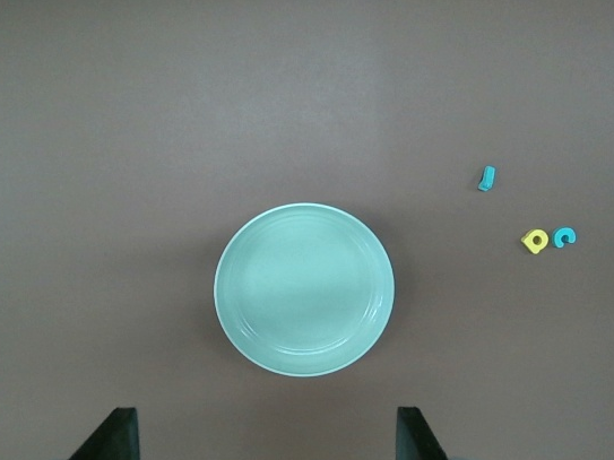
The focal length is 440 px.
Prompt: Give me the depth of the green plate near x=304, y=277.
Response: The camera is 50 cm from the green plate near x=304, y=277.

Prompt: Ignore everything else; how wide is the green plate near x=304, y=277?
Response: About 20 cm across.

